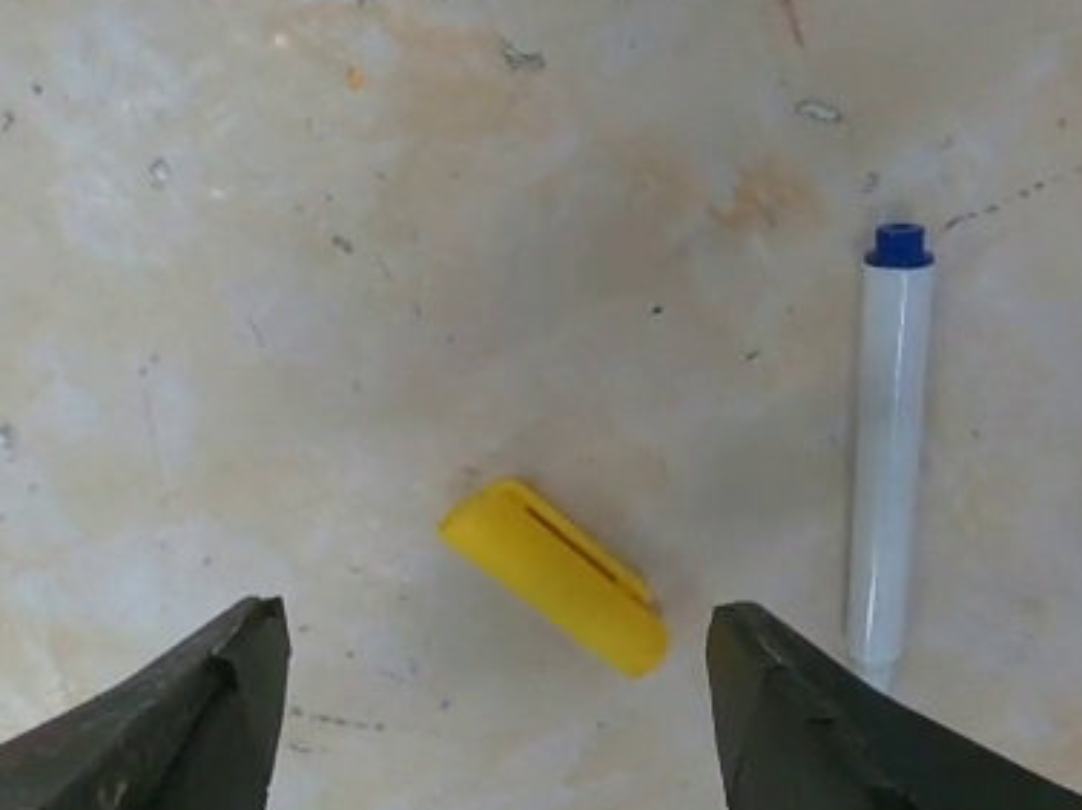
- How far back from the lens is the yellow cap at (506, 527)? A rough figure will do.
- 0.18 meters
- Next: overall length of the yellow cap at (506, 527). A rough figure will do.
- 0.04 meters
